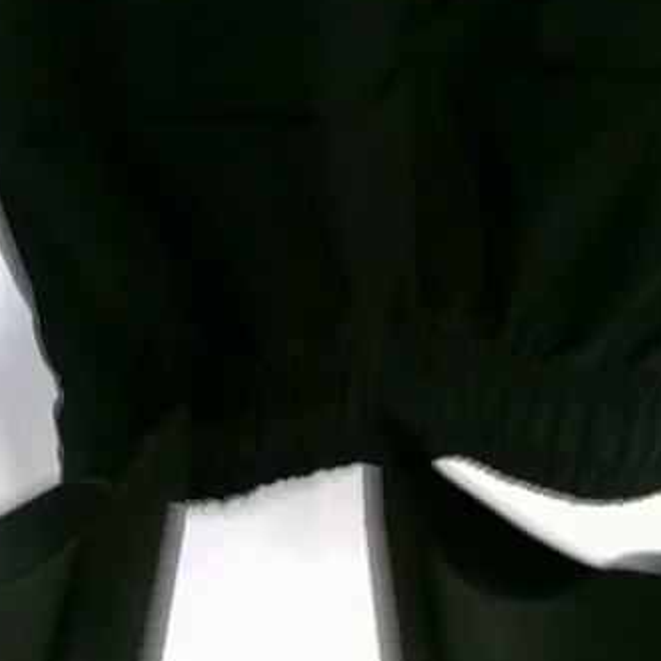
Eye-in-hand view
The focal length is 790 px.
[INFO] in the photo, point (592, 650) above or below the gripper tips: below
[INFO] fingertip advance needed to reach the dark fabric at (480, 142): 2.3 in
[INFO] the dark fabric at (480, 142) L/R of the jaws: right
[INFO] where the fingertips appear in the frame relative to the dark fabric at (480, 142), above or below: below
